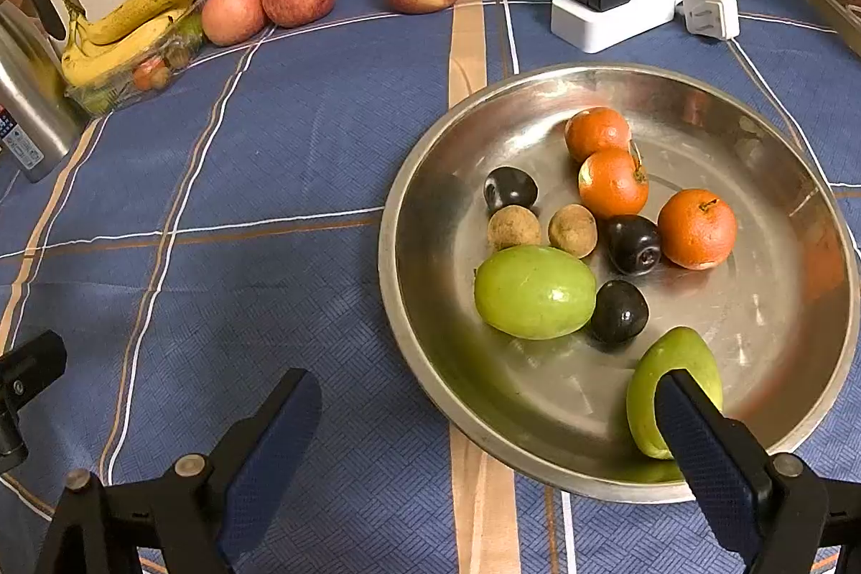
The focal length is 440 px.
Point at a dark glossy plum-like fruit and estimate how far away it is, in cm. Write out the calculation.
Pixel: (508, 184)
Edges: (483, 192), (536, 185)
Span in pixels = sqrt((536 - 483)**2 + (192 - 185)**2) = 53 px
True span ~ 2.7 cm
Depth = focal length * true span / span in pixels = 440 * 2.7 / 53 = 22.4 cm
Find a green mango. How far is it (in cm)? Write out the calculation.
Pixel: (532, 292)
Edges: (474, 292), (595, 292)
Span in pixels = 595 - 474 = 121 px
True span ~ 4.9 cm
Depth = focal length * true span / span in pixels = 440 * 4.9 / 121 = 17.8 cm
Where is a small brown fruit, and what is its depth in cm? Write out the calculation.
Pixel: (572, 230)
Edges: (552, 218), (597, 240)
Span in pixels = sqrt((597 - 552)**2 + (240 - 218)**2) = 50 px
True span ~ 2.3 cm
Depth = focal length * true span / span in pixels = 440 * 2.3 / 50 = 20.2 cm
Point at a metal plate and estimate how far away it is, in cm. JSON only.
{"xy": [775, 311], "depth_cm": 18.6}
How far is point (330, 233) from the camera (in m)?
0.231
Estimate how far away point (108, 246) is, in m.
0.243
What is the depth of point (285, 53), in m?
0.336
